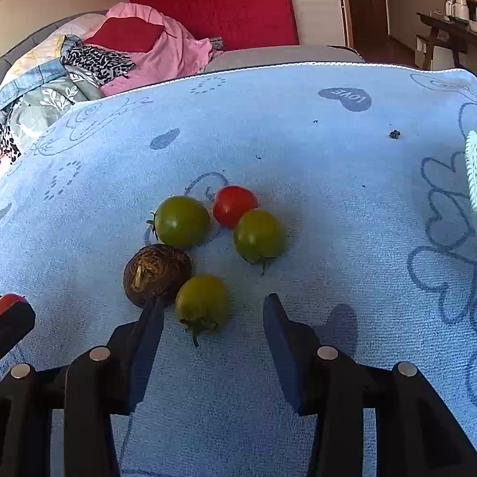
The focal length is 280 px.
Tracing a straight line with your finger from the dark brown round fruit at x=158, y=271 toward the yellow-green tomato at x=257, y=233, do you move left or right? right
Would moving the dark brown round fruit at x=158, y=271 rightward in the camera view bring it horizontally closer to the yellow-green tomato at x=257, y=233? yes
